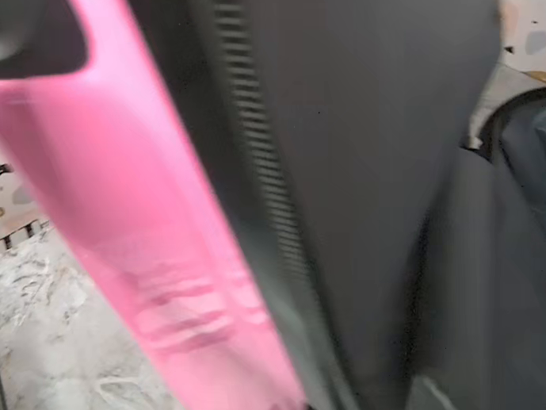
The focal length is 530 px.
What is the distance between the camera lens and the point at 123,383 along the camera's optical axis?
1.681 ft

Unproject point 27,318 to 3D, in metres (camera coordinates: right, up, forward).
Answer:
(-0.266, -0.112, 0.569)

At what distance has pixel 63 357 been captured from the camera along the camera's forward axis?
53.5 cm

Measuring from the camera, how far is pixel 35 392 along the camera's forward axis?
512 mm

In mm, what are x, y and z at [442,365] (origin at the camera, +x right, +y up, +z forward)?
(101, -89, 378)

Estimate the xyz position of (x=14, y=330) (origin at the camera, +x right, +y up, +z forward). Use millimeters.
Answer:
(-275, -122, 560)

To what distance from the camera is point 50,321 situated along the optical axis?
0.562 m

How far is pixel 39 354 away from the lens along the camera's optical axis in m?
0.539

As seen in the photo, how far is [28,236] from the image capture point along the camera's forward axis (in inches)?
25.73

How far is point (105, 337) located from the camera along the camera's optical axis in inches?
21.46

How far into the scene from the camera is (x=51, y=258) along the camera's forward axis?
61.9cm

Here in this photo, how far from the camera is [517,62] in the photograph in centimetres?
76.3
